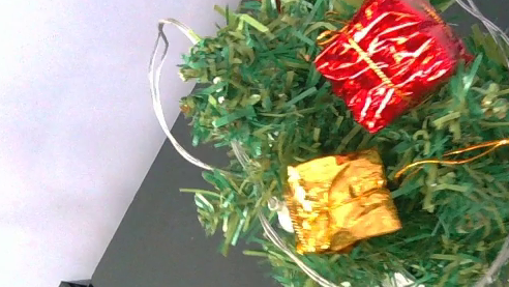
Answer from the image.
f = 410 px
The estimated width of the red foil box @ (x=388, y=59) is 3.9 cm.
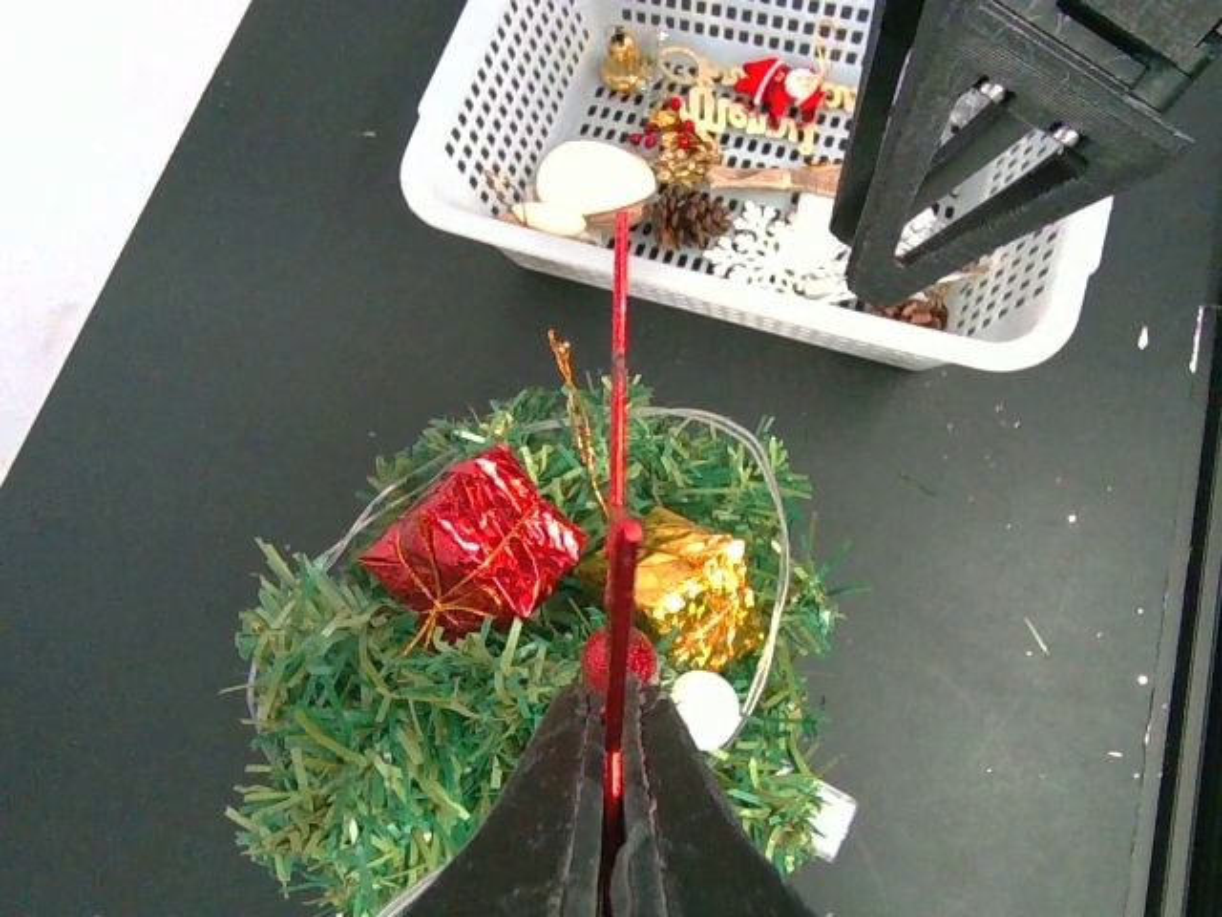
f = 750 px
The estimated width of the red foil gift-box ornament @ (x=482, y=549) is 3.8 cm.
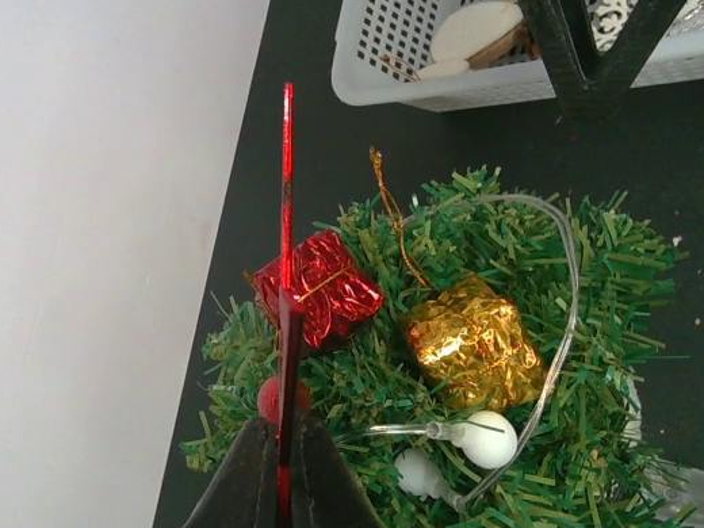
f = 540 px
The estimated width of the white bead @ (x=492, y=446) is 1.6 cm.
